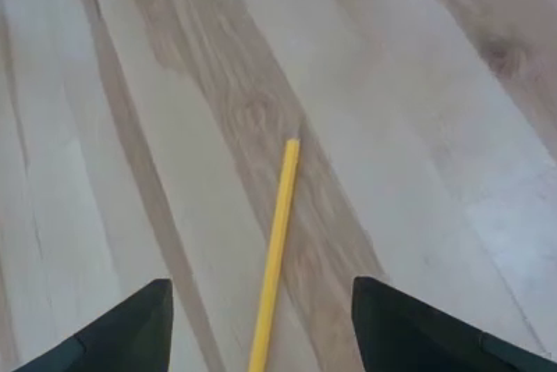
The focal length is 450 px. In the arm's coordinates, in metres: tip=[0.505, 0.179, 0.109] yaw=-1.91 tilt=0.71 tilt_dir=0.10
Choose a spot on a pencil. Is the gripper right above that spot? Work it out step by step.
Pencil: at (269, 290)
Where the gripper would land: (325, 317)
Offset right in the image ~ -0.026 m
Offset up in the image ~ 0.013 m
Image right, in the arm's axes = (cos(yaw), sin(yaw)) = (cos(-1.91), sin(-1.91)) = (-0.333, -0.943)
Image up, in the arm's axes = (-sin(yaw), cos(yaw)) = (0.943, -0.333)
Move = offset right * image right + offset up * image up = -0.026 * (-0.333, -0.943) + 0.013 * (0.943, -0.333) = (0.021, 0.020) m
Target = tip + move = (0.505, 0.179) + (0.021, 0.020) = (0.526, 0.199) m
Length of the move = sqrt(0.021**2 + 0.020**2) = 0.029 m
Lined up (within 0.02 m)? 0.029 >= 0.02, so no
